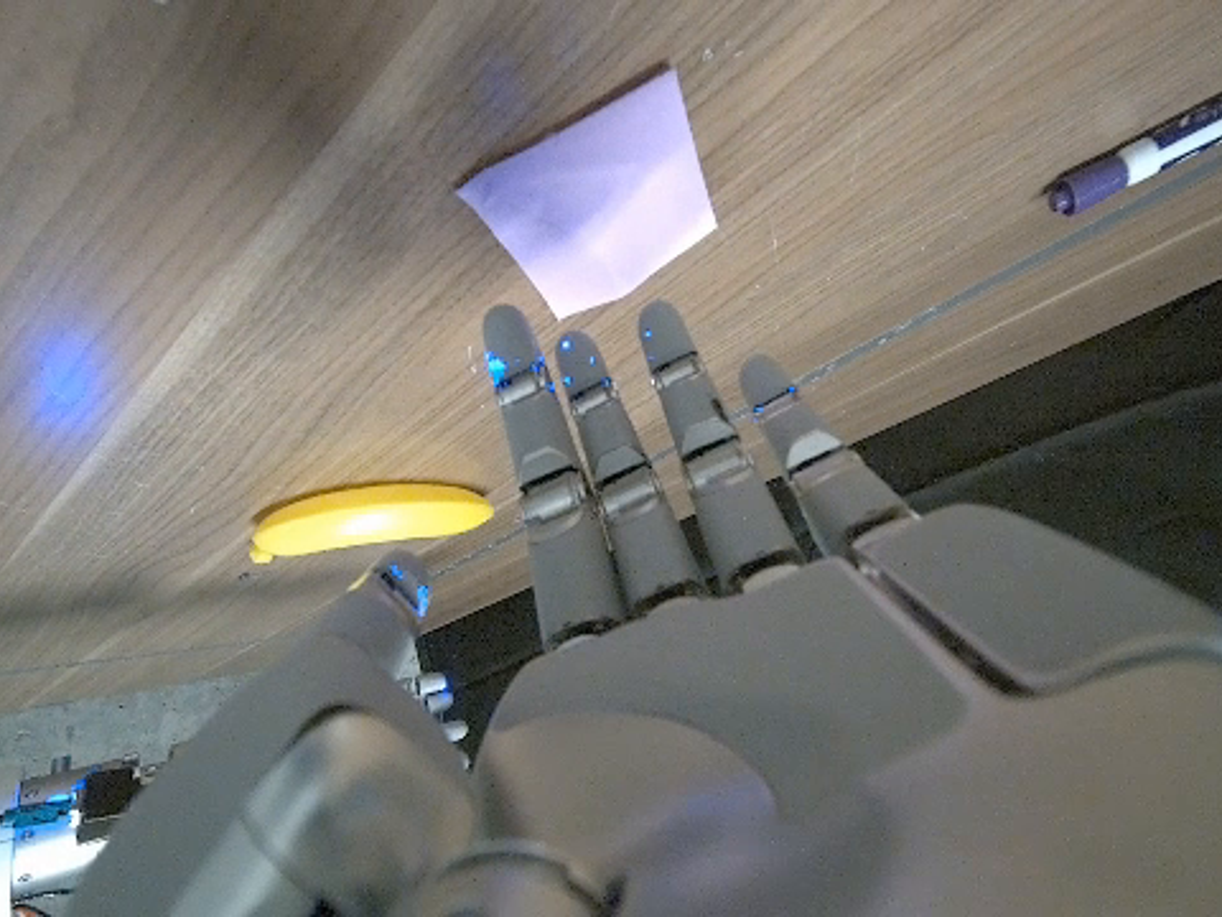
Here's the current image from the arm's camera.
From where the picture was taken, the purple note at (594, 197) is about 20.3 centimeters away.
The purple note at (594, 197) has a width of 7.4 centimeters.
